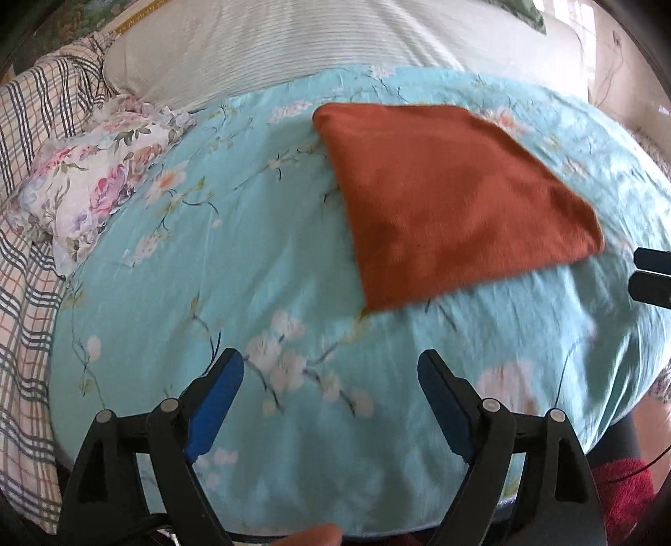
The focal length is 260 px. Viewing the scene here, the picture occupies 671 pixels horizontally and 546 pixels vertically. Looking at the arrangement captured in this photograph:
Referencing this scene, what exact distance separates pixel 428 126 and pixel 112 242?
475mm

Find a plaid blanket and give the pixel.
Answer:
(29,125)

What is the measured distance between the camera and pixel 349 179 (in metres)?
0.21

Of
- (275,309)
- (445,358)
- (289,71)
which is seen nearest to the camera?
(445,358)

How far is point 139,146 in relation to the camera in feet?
1.19

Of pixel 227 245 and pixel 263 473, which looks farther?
pixel 227 245

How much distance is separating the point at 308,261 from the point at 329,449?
0.451 ft

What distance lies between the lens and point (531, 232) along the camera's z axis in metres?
0.16

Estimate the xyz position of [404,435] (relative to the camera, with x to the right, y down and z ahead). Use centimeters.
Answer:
(4.1, 8.6, 12.4)

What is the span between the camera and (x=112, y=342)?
0.19 meters

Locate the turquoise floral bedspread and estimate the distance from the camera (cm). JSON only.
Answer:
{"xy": [251, 269], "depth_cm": 21.3}

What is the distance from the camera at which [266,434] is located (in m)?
0.14

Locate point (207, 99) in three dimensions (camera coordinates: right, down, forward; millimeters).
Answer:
(-293, -433, 452)

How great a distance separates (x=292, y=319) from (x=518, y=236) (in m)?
0.18

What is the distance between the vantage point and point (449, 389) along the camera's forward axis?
3.34 inches

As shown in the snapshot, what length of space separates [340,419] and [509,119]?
512 mm

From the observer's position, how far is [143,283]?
22.9 centimetres

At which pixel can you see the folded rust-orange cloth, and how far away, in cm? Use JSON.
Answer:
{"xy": [453, 201], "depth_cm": 17.7}

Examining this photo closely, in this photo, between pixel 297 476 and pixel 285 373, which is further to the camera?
pixel 285 373

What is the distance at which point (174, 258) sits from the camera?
24.2cm

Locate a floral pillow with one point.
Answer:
[92, 185]
